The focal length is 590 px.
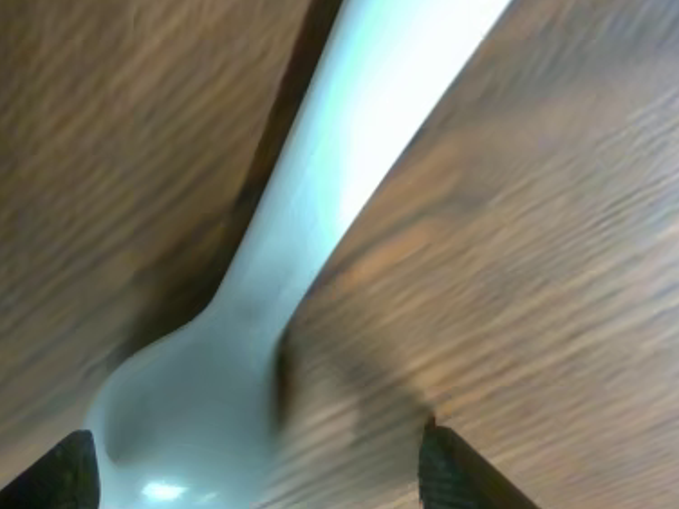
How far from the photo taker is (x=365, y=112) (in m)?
0.083

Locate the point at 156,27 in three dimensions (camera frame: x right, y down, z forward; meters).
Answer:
(-0.027, -0.034, 0.083)

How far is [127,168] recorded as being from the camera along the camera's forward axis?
3.57 inches

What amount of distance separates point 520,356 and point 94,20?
0.272 feet

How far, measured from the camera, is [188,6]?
0.082 m

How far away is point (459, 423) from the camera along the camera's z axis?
0.101 meters

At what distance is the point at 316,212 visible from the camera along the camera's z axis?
0.089m

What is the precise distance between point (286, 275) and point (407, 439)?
0.117ft

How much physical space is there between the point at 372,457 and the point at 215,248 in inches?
1.80

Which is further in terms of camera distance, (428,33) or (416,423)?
(416,423)

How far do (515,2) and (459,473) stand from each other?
0.062 metres

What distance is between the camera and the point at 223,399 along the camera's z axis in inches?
3.89

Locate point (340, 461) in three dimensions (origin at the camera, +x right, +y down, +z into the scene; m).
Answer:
(0.000, 0.037, 0.106)

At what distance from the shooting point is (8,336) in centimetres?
10.4

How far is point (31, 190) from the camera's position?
9.3cm

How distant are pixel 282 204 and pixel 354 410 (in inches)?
1.50

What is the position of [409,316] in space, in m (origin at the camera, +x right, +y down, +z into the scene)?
(0.010, 0.010, 0.095)

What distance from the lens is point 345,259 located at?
9.3 cm

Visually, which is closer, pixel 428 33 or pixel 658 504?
pixel 428 33

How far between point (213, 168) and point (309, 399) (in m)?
0.043
